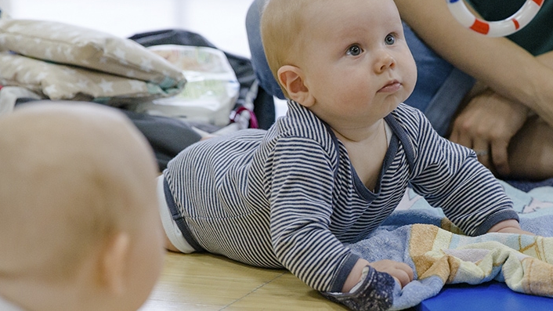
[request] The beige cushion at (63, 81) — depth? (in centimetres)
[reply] 188.2 centimetres
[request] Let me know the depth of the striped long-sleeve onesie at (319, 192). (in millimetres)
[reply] 1460 millimetres
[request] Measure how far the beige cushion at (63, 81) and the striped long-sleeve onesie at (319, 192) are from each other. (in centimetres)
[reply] 55.1 centimetres
